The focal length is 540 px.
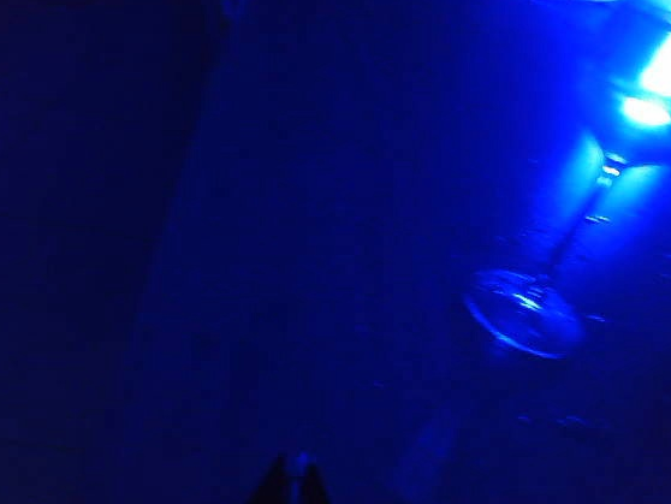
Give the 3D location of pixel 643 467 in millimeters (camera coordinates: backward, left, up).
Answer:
(-266, -152, -106)

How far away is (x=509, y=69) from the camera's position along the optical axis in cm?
71.0

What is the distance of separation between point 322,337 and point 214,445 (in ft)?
0.260

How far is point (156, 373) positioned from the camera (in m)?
0.252

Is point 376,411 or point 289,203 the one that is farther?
point 289,203

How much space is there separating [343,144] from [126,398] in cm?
28.2

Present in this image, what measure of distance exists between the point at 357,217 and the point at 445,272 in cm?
7.2

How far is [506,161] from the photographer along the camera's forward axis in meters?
0.500

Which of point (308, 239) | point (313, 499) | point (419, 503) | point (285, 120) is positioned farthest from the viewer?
point (285, 120)

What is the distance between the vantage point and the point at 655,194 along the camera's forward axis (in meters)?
0.518

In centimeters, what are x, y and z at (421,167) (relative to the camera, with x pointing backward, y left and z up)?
(-45.5, -7.2, 7.0)

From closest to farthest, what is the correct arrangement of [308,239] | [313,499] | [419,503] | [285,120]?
[313,499]
[419,503]
[308,239]
[285,120]

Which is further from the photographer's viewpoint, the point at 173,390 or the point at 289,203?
the point at 289,203

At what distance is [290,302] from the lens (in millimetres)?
299

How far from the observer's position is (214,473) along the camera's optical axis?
0.221 meters

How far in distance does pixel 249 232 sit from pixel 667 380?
0.860ft

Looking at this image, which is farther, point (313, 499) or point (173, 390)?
point (173, 390)

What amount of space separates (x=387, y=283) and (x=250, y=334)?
9.2cm

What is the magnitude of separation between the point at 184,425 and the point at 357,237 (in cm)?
16.8

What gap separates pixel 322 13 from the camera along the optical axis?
722mm

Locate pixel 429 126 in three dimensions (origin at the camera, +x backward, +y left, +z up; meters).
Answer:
(-0.523, -0.090, 0.120)

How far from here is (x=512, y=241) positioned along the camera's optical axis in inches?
15.59

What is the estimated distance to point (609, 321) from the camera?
34.7 cm
